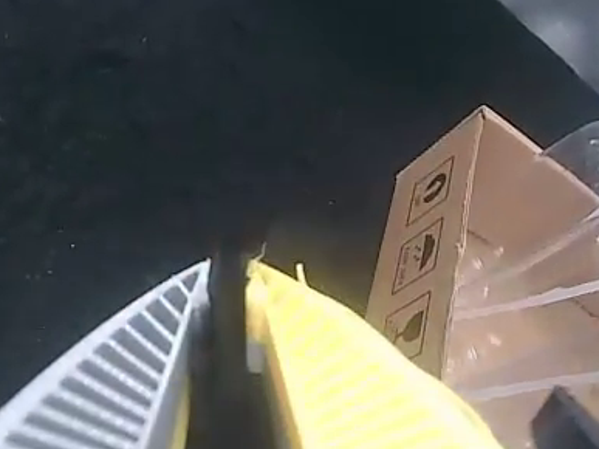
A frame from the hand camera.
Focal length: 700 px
[request] how far is the point at 280,248 from the point at 336,95 in real life
[reply] That's roughly 8.6 centimeters.
[request] the camera and the point at 336,95 less than 20 centimeters apart? (yes/no)
[reply] No
[request] How much further away from here is the point at 474,3 than the point at 119,189?
[reply] 18.6 centimeters farther.
[request] From this vantage point, how far off is the point at 253,3?
[reply] Somewhere near 29.4 centimeters.
[request] Which of the point at 350,364 and the point at 164,102 is at the greater distance from the camera?
[reply] The point at 164,102.
[request] From the camera, how far is the point at 280,248?
[reply] 24.3 centimeters or so.
